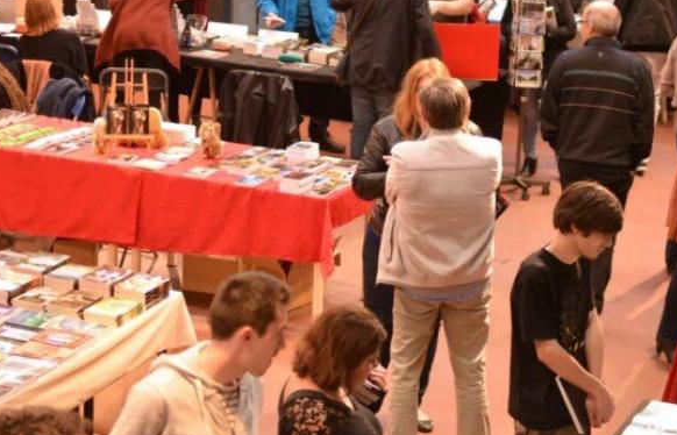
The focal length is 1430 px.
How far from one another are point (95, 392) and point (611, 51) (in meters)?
2.97

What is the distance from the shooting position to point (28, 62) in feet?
26.2

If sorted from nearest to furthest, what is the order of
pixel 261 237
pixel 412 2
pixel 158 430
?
pixel 158 430, pixel 261 237, pixel 412 2

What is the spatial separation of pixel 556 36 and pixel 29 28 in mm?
3377

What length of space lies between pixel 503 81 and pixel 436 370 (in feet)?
12.2

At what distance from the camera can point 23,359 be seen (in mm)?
4585

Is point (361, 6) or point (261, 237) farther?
point (361, 6)

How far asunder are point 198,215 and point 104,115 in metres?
0.84

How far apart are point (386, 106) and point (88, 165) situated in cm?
214

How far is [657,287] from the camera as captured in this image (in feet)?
24.6

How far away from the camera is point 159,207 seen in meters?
6.47

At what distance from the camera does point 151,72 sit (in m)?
8.11

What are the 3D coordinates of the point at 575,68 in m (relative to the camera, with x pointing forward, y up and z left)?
(6.50, 0.68, -1.07)

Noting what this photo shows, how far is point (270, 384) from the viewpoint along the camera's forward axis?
6.00 metres

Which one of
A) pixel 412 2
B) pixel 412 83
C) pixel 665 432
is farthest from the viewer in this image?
pixel 412 2

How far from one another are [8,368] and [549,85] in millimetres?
3119

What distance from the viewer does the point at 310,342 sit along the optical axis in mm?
3474

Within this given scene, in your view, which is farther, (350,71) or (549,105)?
(350,71)

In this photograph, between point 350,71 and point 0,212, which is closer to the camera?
point 0,212

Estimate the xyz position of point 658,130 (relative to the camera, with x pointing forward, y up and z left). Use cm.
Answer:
(1118, 67, -249)

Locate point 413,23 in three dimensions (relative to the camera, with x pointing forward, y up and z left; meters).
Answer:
(7.97, 1.08, -0.42)

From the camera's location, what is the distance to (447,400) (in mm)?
5910

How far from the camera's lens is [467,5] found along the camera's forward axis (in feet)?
29.9
